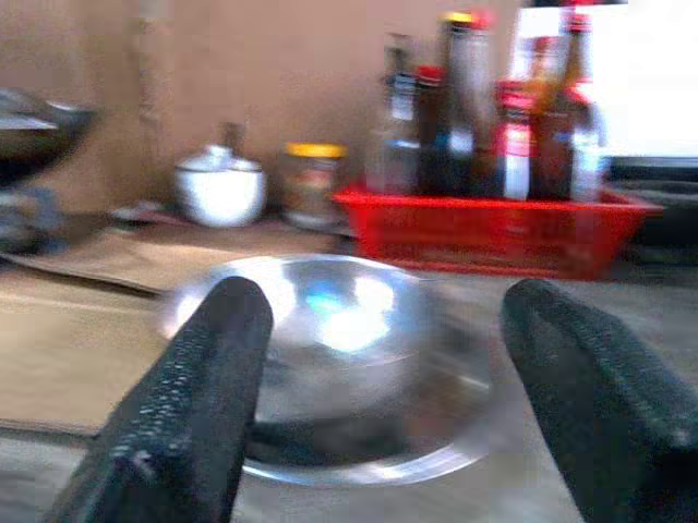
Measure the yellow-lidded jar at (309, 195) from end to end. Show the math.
Actual span ≈ 11.6 cm
Endpoints: (307, 228), (314, 143)
Span in pixels = √((314 - 307)² + (228 - 143)²) = 85 px
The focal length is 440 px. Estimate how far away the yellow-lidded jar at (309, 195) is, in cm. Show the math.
Depth = focal length · actual span / span in pixels = 440 · 11.6 / 85 = 60.0 cm
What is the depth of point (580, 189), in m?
0.434
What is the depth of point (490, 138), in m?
0.468
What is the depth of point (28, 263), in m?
0.426
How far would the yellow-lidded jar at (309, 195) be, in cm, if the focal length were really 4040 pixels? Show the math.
Depth = focal length · actual span / span in pixels = 4040 · 11.6 / 85 = 551.3 cm
